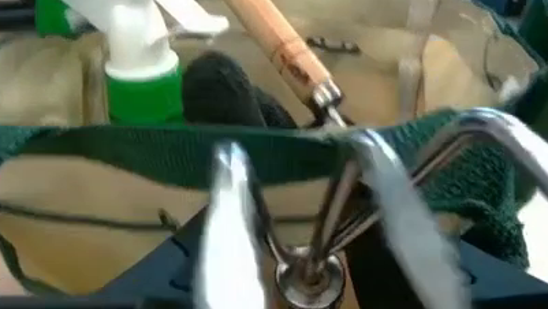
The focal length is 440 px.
* **the metal collar @ x=305, y=286 depth value:** 8.9 cm
* **depth at the green-and-white spray bottle @ x=120, y=10:** 14.6 cm
* **Euclidean the point at x=401, y=218–the metal collar @ x=305, y=286:** 3.0 cm
* **which farther the point at x=239, y=110 vs the point at x=66, y=82:** the point at x=66, y=82
* **the point at x=401, y=218 depth:** 6.7 cm
